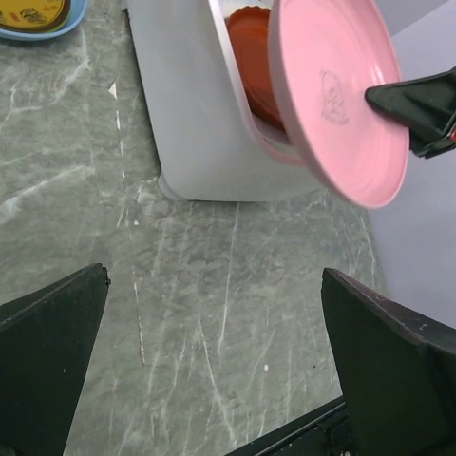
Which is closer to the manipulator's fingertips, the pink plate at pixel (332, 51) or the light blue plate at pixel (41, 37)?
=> The pink plate.
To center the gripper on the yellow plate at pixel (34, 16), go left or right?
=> Left.
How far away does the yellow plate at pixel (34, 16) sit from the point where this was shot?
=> 0.369 m.
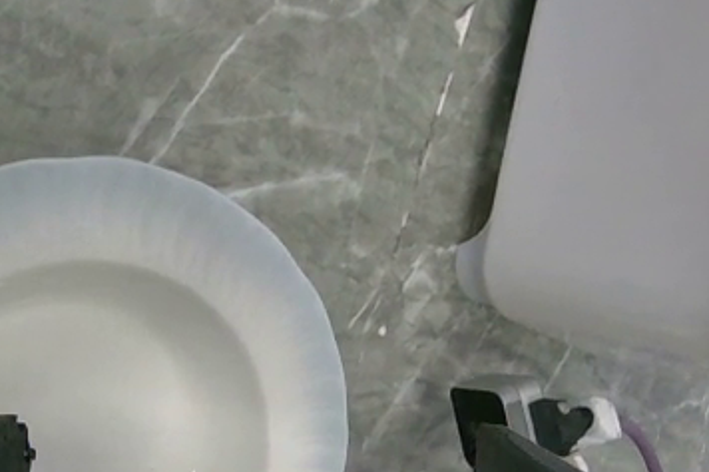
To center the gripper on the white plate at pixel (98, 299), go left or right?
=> Left.
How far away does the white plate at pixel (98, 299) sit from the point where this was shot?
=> 0.279 m.
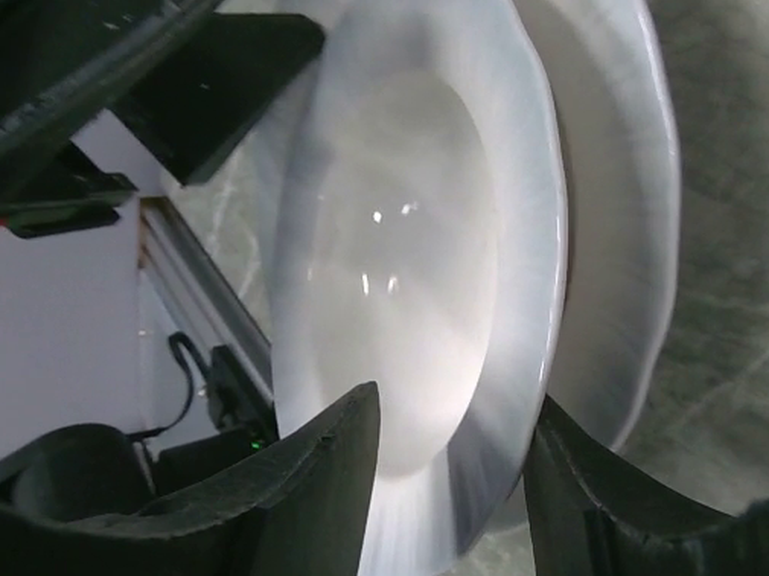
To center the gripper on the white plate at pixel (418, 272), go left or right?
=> Left.
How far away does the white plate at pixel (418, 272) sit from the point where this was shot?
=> 0.200 m.
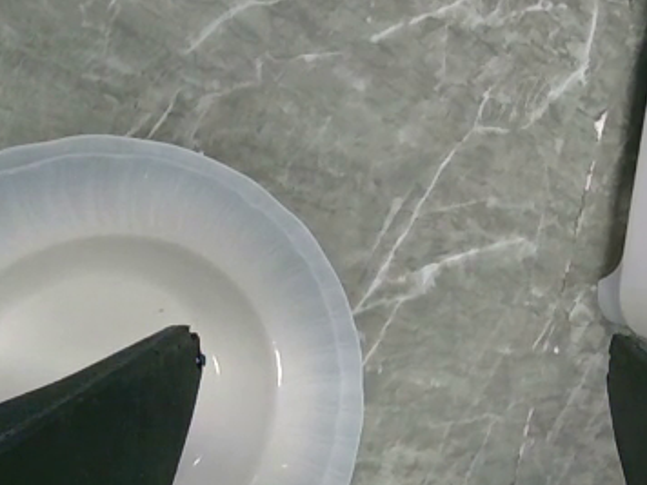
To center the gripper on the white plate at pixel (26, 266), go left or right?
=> Left.
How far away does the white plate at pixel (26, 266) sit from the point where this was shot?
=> 0.247 m.
